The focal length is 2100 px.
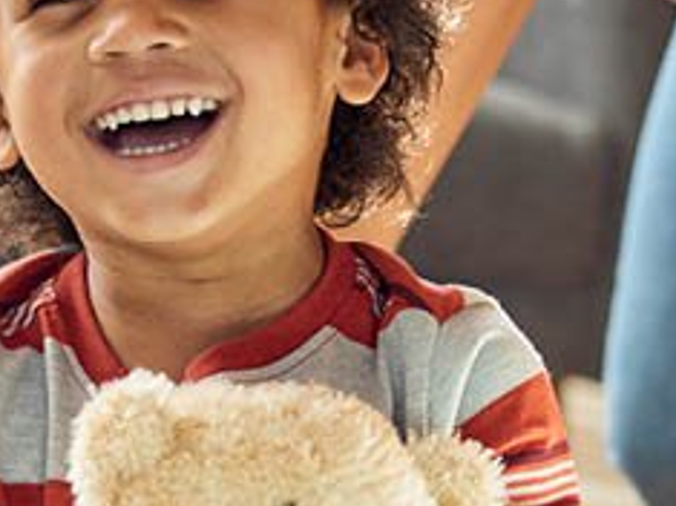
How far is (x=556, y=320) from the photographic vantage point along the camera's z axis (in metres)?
2.03

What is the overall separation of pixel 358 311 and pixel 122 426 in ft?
0.52

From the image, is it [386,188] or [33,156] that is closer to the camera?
[33,156]

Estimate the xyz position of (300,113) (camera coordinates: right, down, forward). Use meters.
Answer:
(-0.01, -0.06, 0.84)

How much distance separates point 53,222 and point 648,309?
0.51 metres

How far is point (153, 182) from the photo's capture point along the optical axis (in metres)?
0.80

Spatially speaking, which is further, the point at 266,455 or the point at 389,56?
the point at 389,56

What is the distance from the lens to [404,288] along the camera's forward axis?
2.91 feet

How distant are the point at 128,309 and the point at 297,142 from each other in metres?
0.10

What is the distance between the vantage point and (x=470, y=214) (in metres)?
1.94

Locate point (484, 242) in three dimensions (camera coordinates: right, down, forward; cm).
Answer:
(14, -1, 196)

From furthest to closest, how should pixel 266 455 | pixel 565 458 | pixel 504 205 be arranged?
pixel 504 205 → pixel 565 458 → pixel 266 455

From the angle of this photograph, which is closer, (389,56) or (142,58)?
(142,58)

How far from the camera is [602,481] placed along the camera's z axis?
262 centimetres

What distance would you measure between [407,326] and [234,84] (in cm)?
12

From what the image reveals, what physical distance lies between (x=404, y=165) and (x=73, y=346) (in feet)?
0.70

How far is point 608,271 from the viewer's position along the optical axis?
205cm

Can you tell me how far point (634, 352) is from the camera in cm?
137

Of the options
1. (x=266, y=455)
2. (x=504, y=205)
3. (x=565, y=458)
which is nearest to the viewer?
(x=266, y=455)

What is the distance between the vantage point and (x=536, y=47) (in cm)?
211

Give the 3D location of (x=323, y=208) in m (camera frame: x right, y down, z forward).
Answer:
(-0.01, -0.02, 0.98)

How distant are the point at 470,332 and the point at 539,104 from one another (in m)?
1.19

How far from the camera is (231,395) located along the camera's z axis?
74 cm
